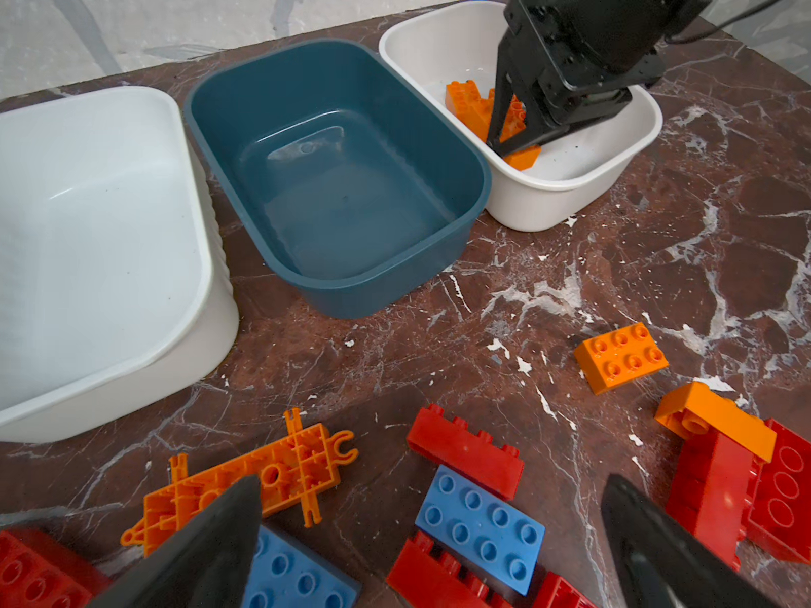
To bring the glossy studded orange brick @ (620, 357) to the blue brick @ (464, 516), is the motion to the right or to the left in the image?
left
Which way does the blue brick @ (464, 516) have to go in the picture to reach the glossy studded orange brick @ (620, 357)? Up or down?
up
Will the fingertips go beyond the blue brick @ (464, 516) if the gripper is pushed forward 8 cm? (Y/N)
Y
